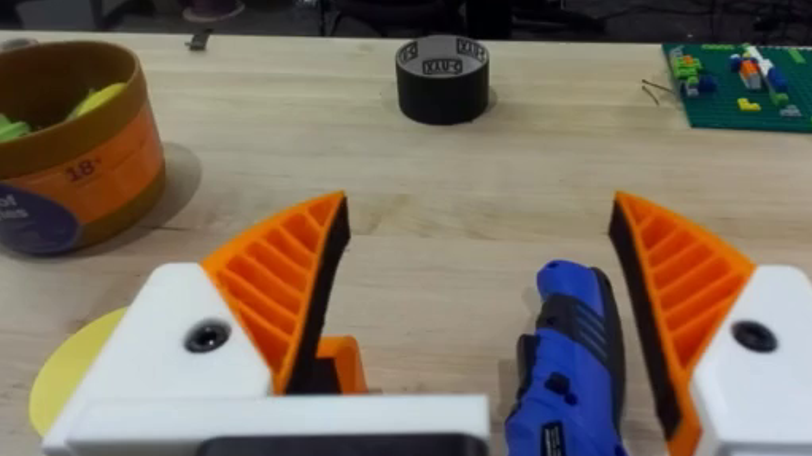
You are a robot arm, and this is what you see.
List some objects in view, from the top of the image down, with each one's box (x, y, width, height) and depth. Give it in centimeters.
1. black tape roll: [396, 35, 93, 91], 49.2 cm
2. yellow disc: [68, 83, 58, 36], 39.9 cm
3. yellow disc: [29, 308, 97, 127], 30.8 cm
4. orange plastic part: [316, 337, 53, 57], 24.9 cm

